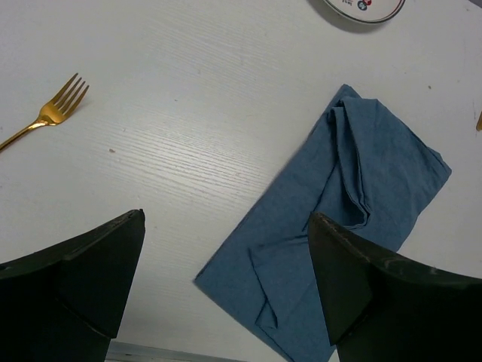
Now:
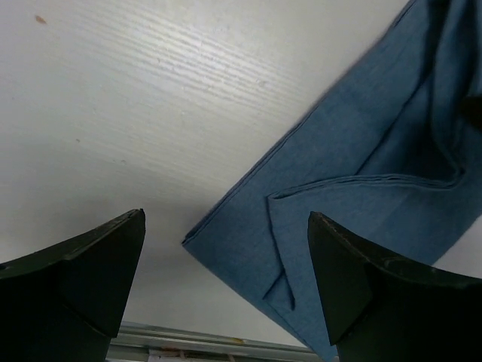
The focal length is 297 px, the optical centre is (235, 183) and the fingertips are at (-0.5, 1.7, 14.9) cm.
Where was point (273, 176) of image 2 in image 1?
[251, 231]
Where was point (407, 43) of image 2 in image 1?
[320, 144]
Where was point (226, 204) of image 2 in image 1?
[222, 251]
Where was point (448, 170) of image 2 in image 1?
[360, 215]
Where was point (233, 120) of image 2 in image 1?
[222, 197]
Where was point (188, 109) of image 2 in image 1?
[194, 192]
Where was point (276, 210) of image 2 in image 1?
[256, 254]
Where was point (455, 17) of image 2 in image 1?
[341, 128]
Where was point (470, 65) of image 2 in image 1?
[357, 154]
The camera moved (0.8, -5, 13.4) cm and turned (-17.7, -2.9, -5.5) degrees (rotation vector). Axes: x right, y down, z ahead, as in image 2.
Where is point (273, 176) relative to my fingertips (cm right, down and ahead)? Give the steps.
Same point in image 1: (251, 231)
Lens distortion: small
Without the rotation = (251, 231) rotated by (17.7, 2.9, 5.5) degrees = (266, 141)
Parallax in y = 141 − 176 = -35 px
Pixels from centre = 141 − 183 = -42 px
Depth = (focal length × move down − pixels from centre × move ahead) ÷ parallax = (297 × (-5) − (-42) × 13.4) ÷ (-35) = (-1485 − (-562.8)) ÷ (-35) = -922.2 ÷ (-35) = 26.3 cm
Right of the camera = (x − centre x) × depth ÷ focal length = (273 − 235) × 26.3 ÷ 297 = 3.4 cm
Down from the camera = (y − centre y) × depth ÷ focal length = (176 − 183) × 26.3 ÷ 297 = -0.6 cm
Offset = (right, down, depth) − fingertips = (3.4, -0.6, 26.3) − (-0.5, 1.7, 14.9) = (3.9, -2.3, 11.4) cm
Would closing now pinch that exact spot? no
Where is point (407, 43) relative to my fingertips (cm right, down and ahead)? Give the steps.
Same point in image 1: (320, 144)
Lens distortion: small
Without the rotation = (320, 144) rotated by (17.7, 2.9, 5.5) degrees = (354, 52)
Parallax in x = 354 − 407 = -53 px
Pixels from centre = 354 − 235 = 119 px
Depth = (focal length × move right − pixels from centre × move ahead) ÷ parallax = (297 × 0.8 − 119 × 13.4) ÷ (-53) = (237.6 − 1594.6) ÷ (-53) = -1357 ÷ (-53) = 25.6 cm
Right of the camera ≈ 15.1 cm
Down from the camera ≈ -12.2 cm
Offset = (right, down, depth) − fingertips = (15.1, -12.2, 25.6) − (-0.5, 1.7, 14.9) = (15.6, -13.9, 10.7) cm
Would closing now pinch that exact spot? no
